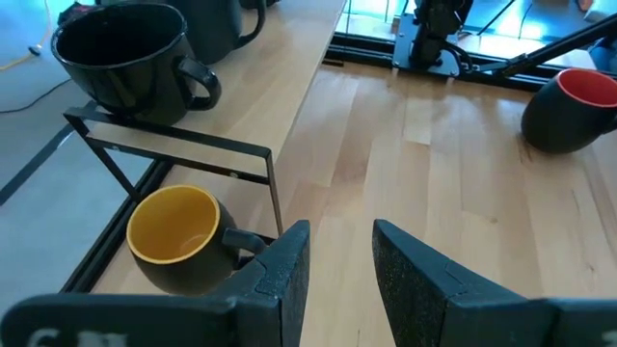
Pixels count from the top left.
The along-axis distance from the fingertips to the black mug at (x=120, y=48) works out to 22 cm.
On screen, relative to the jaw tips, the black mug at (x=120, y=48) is higher.
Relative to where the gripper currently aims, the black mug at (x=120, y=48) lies 19 cm to the left and 7 cm up.
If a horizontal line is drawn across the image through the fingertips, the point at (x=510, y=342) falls below it.
